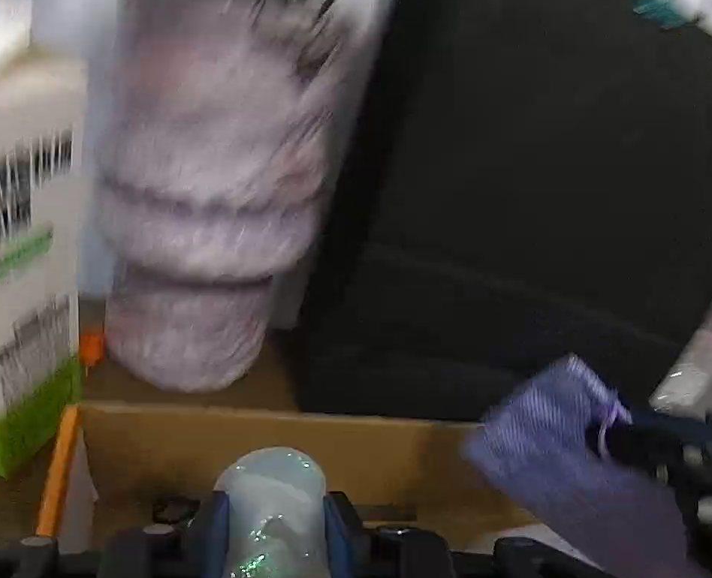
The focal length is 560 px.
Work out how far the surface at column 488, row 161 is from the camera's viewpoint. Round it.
approximately 11 in
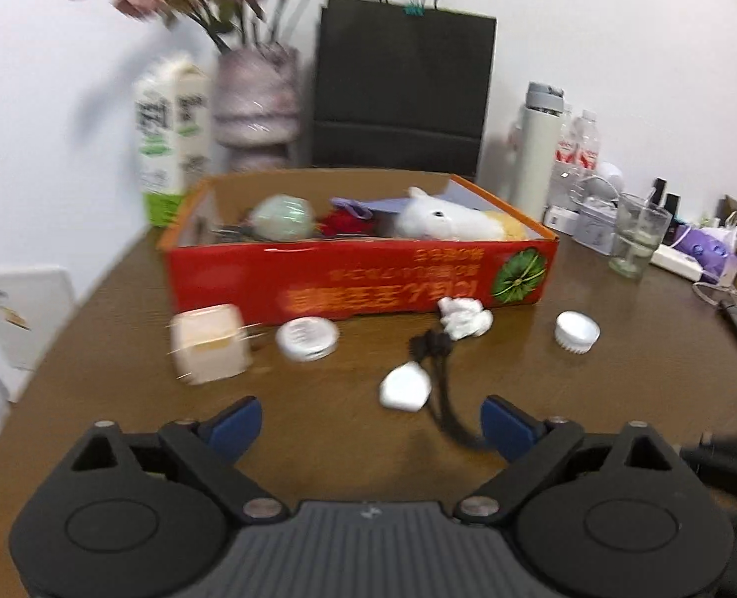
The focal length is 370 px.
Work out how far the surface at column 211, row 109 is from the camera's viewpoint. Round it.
approximately 18 in
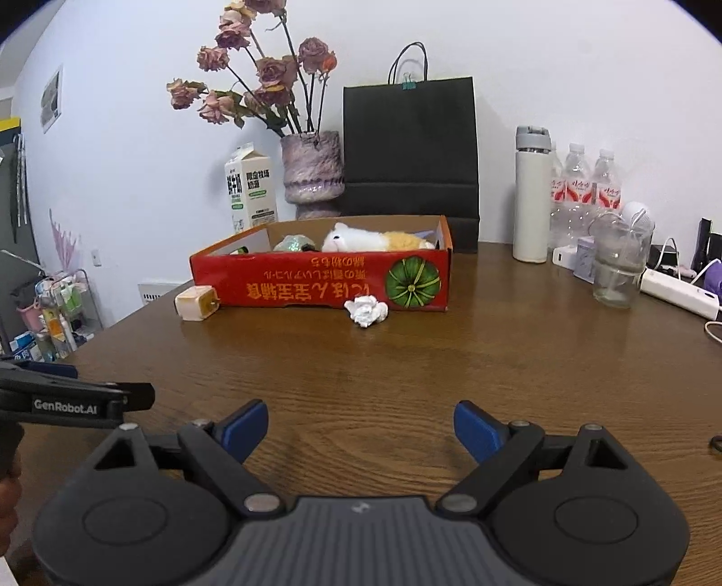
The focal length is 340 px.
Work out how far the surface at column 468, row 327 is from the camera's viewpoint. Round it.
approximately 13 in
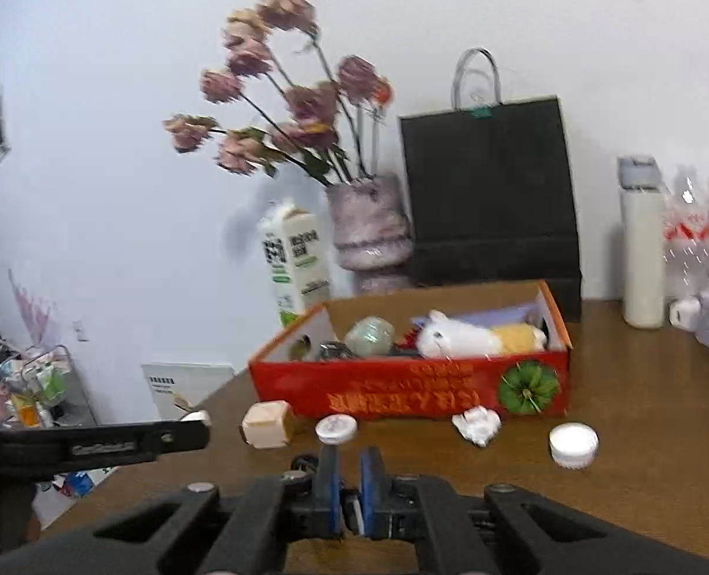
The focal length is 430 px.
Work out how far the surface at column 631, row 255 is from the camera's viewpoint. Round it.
approximately 20 in
